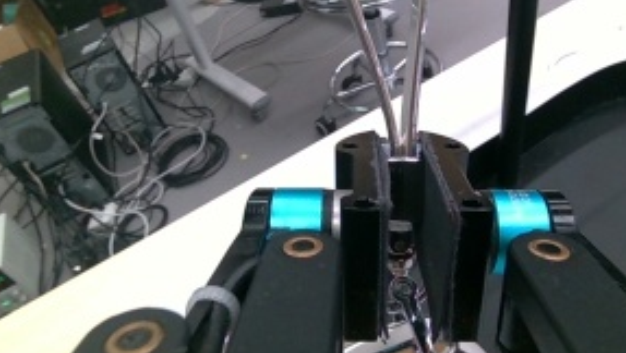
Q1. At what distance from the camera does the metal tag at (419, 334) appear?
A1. Maybe 9.5 cm.

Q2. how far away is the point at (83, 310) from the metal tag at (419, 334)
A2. roughly 28.6 cm

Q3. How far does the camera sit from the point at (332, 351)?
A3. Roughly 5.2 cm.

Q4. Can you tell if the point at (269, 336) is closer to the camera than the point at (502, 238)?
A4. Yes

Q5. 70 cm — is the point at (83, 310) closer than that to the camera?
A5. Yes

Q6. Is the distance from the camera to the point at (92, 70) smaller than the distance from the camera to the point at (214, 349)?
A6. No

